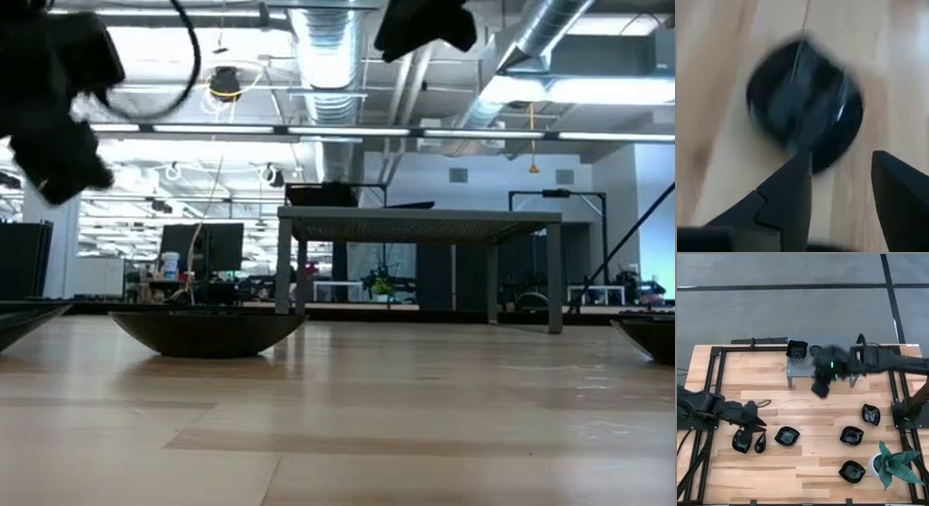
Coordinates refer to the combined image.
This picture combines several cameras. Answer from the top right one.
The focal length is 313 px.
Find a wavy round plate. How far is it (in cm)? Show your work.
Position in the image: (805, 105)
Edge pixels: (760, 64), (851, 143)
Size in the image = sqrt((851 - 760)^2 + (143 - 64)^2) = 121 px
Physical size ≈ 8.3 cm
Depth = focal length * physical size / size in the image = 313 * 8.3 / 121 = 21.5 cm
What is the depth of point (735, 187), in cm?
19.7
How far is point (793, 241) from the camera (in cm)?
7.0
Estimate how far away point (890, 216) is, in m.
0.09
